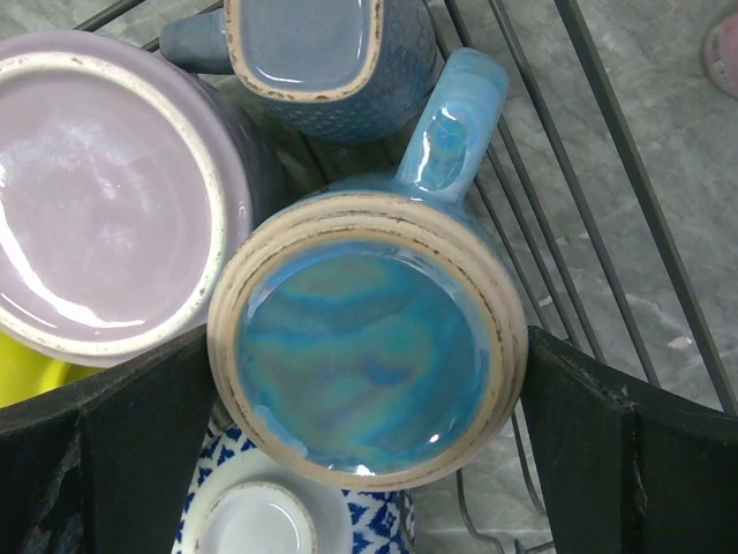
Which is nearer in depth, the spot at pixel (x=228, y=281) or the spot at pixel (x=63, y=289)? the spot at pixel (x=228, y=281)
Which is nearer in depth, the spot at pixel (x=152, y=515) or the spot at pixel (x=179, y=204)? the spot at pixel (x=152, y=515)
Guess how far the spot at pixel (x=53, y=72) is from the lens. roughly 14.1cm
Depth estimate for the spot at pixel (x=305, y=427), please. roughly 13.4cm
How far is the spot at pixel (x=456, y=97) from where the picture was taken? roughly 12.6cm
